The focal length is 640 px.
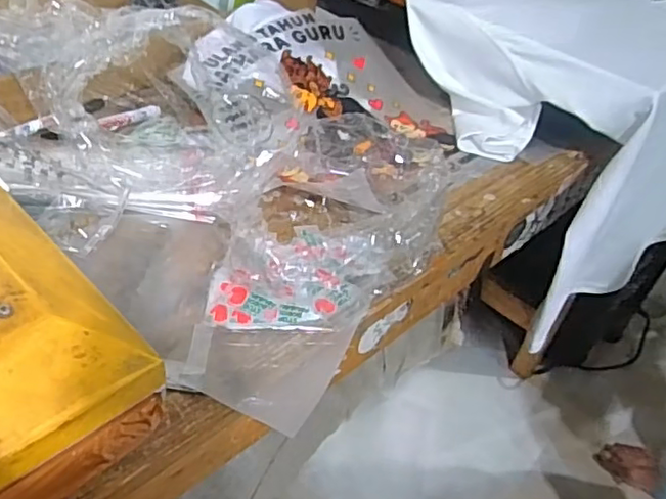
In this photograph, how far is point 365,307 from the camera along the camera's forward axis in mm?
574

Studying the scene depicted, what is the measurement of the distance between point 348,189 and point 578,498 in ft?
3.168

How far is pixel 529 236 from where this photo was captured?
0.839 m

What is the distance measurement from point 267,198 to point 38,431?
1.414 ft

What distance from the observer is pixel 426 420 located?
4.479 ft

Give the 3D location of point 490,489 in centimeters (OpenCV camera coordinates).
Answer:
(30.4, 47.2, 128.6)

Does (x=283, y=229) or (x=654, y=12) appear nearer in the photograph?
(x=283, y=229)

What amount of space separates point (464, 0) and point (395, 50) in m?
0.123

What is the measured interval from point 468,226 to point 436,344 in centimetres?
68.8

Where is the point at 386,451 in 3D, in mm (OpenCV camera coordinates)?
(104, 413, 1314)

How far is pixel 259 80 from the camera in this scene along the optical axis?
2.500ft

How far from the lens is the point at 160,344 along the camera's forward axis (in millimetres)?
508

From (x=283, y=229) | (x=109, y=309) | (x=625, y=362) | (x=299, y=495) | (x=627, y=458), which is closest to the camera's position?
(x=109, y=309)

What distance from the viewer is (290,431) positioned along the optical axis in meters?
0.476

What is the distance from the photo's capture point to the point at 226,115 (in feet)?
2.348

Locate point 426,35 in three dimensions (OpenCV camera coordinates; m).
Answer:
(0.116, -0.274, 0.840)

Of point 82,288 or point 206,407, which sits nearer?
point 82,288

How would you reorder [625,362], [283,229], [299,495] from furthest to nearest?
[625,362] → [299,495] → [283,229]

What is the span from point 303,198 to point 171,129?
18.4 cm

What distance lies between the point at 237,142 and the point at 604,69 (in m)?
0.407

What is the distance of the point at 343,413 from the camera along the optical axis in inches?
46.26

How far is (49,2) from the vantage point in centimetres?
68.9

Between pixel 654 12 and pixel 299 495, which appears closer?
pixel 654 12
